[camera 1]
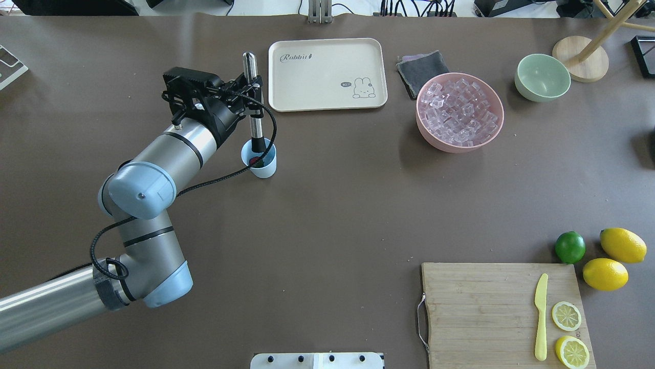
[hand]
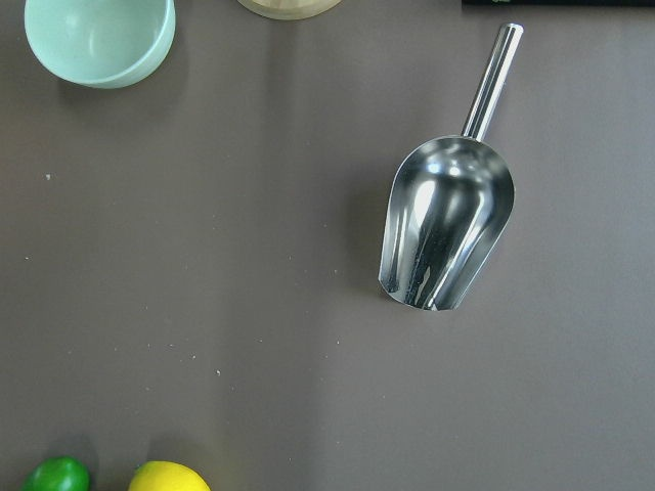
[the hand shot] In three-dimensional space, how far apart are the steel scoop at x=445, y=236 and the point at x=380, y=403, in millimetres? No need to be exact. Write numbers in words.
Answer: One hundred fifty-nine millimetres
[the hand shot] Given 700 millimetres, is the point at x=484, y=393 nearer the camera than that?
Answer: Yes
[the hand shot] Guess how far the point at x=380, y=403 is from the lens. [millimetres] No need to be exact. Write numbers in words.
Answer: Four hundred twenty millimetres
